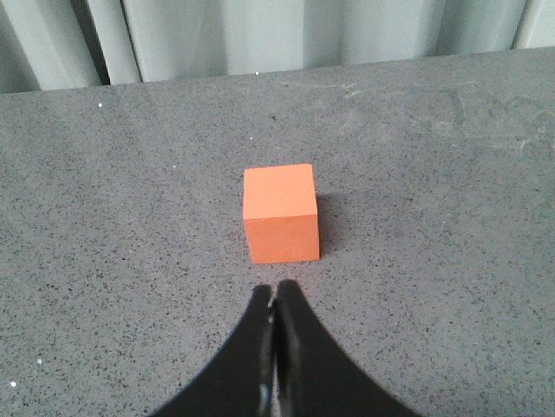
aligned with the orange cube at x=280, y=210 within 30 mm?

No

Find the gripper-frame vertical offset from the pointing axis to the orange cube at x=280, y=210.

0.056 m down

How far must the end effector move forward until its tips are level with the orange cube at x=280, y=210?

0.213 m

